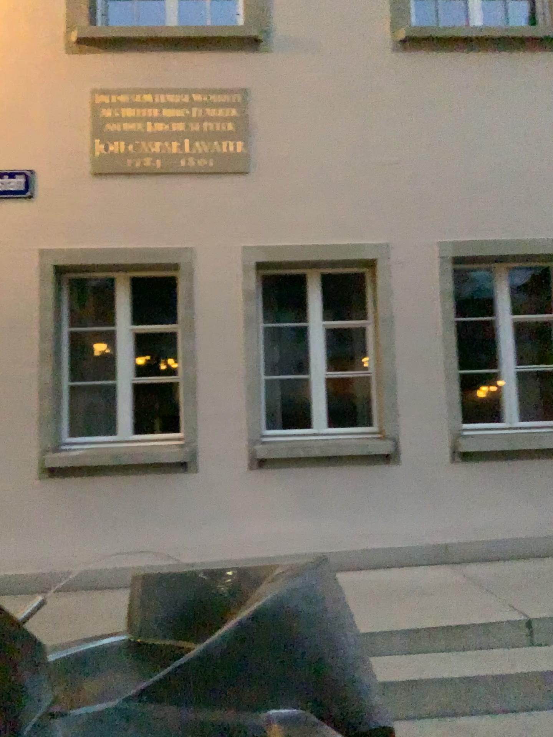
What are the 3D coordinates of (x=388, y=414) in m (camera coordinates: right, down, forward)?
(0.81, 0.39, 4.41)

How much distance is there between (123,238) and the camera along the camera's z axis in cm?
445

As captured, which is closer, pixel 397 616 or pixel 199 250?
pixel 397 616

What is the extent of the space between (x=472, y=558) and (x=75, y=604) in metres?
2.54

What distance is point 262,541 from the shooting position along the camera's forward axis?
13.9 ft

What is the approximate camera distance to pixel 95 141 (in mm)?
4512

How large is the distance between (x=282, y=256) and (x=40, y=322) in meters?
1.79

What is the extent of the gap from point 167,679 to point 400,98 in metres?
4.46

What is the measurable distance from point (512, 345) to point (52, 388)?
3.40 m

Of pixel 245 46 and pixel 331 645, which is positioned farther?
pixel 245 46

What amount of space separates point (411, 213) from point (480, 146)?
2.47 feet

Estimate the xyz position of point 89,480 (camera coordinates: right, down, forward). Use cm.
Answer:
(-128, 83, 424)

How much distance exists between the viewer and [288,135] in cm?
460

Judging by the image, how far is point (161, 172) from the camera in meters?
4.51

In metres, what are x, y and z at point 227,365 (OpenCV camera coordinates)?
(-0.34, 0.04, 4.36)

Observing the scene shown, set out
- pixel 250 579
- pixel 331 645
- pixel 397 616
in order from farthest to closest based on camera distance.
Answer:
pixel 397 616 > pixel 250 579 > pixel 331 645

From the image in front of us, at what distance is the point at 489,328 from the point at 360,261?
111 centimetres

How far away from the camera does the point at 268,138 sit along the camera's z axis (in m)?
4.59

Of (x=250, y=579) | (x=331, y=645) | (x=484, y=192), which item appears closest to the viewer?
(x=331, y=645)

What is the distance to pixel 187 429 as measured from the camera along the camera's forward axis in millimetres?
4367

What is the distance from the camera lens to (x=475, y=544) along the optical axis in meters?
4.25

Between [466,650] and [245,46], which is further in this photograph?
[245,46]

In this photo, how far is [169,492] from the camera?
14.0ft
